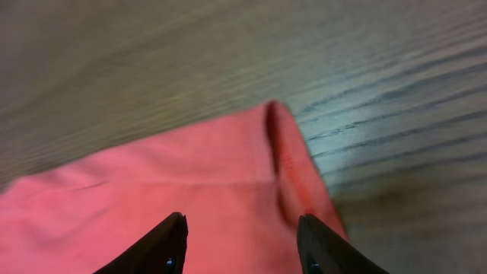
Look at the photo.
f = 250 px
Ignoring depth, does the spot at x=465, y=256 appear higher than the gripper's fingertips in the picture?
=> no
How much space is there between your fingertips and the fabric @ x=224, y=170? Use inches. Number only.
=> 3.1
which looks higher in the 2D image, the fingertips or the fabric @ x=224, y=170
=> the fabric @ x=224, y=170
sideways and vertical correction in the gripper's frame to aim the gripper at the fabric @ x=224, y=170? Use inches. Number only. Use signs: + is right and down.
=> -0.5, 0.9
